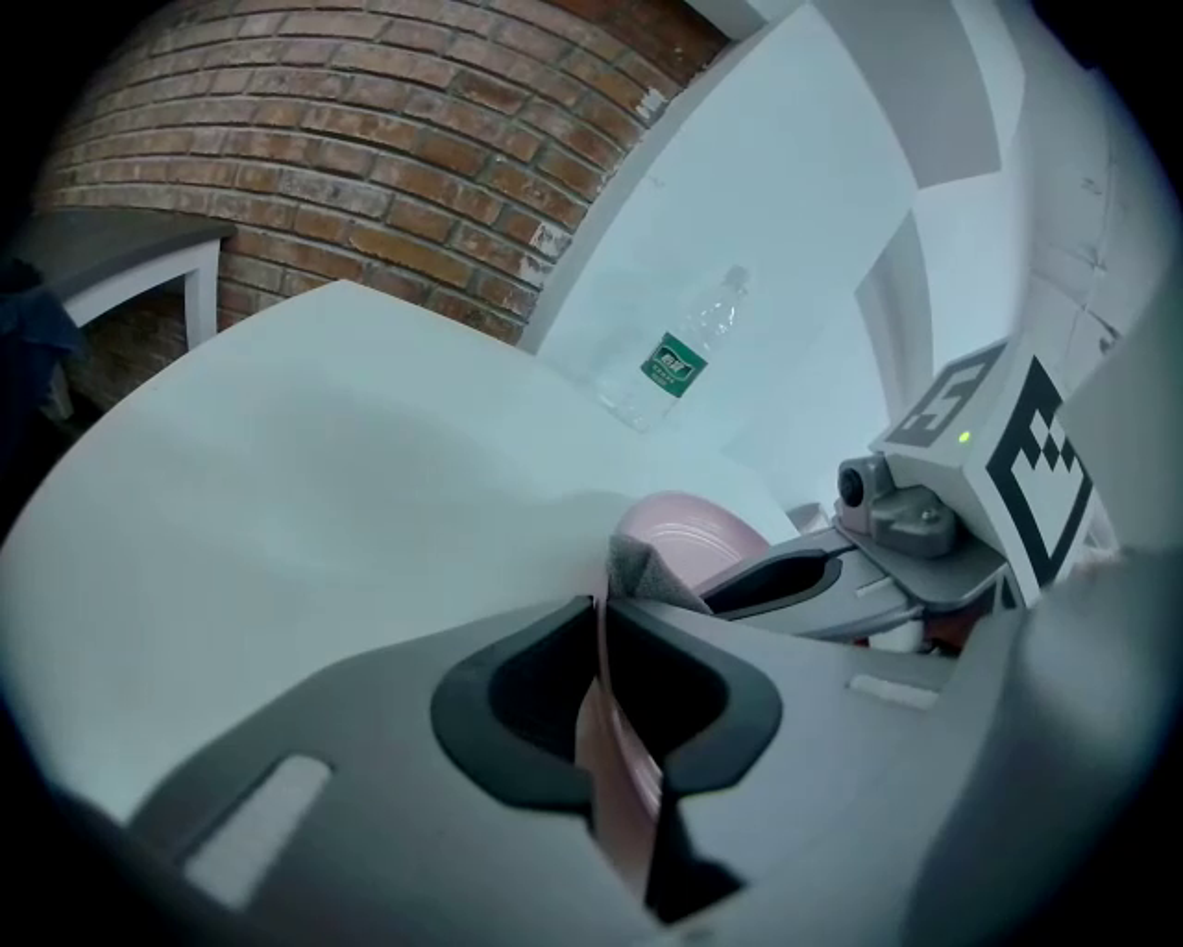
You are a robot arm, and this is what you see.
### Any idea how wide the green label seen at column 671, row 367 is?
5.8 cm

